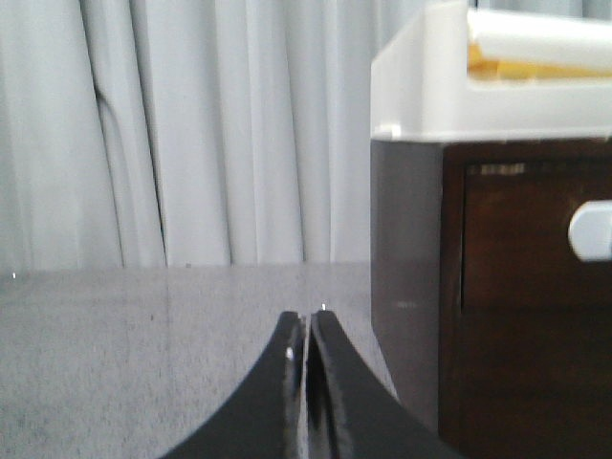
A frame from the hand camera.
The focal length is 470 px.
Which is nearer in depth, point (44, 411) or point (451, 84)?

point (451, 84)

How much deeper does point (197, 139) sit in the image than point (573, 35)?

about 514 mm

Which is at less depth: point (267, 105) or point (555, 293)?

point (555, 293)

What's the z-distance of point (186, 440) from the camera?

about 64 mm

